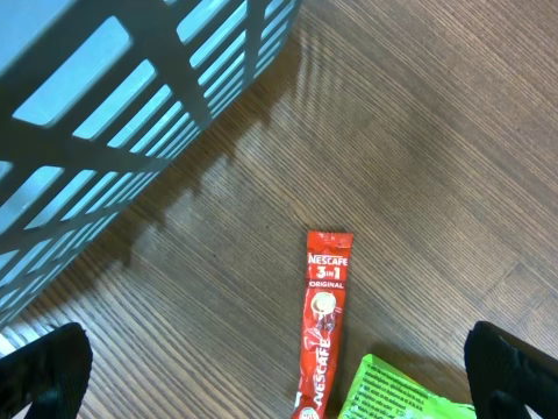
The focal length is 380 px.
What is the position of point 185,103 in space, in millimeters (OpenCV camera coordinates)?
(-39, -44, 156)

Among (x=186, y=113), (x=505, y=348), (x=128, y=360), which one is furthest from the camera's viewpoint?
(x=128, y=360)

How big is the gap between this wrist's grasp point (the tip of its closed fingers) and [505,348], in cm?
5.1

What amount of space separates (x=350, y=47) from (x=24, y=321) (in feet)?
1.063

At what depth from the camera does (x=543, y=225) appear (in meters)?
0.299

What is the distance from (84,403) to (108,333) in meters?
0.057

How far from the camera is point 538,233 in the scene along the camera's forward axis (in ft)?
0.980

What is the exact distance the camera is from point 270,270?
0.290 meters

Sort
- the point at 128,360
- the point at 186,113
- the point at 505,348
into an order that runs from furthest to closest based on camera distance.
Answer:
the point at 128,360 > the point at 186,113 > the point at 505,348

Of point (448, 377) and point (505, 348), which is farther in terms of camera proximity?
point (448, 377)

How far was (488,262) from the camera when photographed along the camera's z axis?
11.70 inches

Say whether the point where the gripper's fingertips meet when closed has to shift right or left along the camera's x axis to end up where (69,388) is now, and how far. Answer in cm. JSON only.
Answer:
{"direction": "left", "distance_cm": 4.8}

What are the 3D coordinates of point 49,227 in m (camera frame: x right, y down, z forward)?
(-0.088, 0.007, 0.144)

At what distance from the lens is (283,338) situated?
0.954ft

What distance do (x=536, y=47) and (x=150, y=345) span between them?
38.3 cm

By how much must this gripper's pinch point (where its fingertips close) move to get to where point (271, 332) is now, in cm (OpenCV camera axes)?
(-0.5, 6.0, 19.5)

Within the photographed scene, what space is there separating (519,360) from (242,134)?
0.242 metres

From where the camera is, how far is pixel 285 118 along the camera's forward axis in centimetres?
28.9

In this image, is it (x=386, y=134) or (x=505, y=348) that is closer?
(x=505, y=348)

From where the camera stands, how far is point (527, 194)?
298mm

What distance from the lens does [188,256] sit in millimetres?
287

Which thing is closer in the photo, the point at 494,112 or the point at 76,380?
the point at 76,380

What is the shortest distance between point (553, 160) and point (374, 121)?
0.489 ft

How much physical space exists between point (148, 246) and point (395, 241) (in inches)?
7.49

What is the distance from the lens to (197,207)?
287 mm

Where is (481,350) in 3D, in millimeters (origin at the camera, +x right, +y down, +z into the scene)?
(48, 33, 88)

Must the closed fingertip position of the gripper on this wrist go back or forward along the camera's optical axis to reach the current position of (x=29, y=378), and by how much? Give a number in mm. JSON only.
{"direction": "back", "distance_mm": 22}
